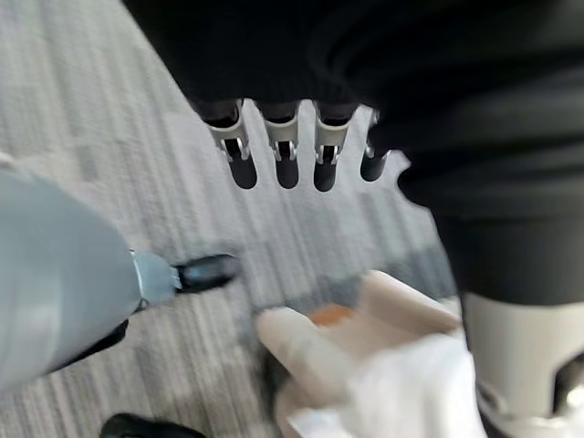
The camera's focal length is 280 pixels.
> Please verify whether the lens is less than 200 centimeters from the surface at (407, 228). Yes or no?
Yes.
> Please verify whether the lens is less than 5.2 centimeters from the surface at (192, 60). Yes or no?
No.
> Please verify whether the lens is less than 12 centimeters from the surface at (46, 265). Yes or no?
No.
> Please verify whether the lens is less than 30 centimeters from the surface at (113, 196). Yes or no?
No.
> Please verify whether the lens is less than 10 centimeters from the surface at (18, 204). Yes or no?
No.
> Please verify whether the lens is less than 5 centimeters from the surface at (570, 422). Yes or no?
No.
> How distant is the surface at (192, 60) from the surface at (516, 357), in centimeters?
11.1 centimeters.
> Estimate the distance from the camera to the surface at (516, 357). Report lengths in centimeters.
6.8 centimeters.
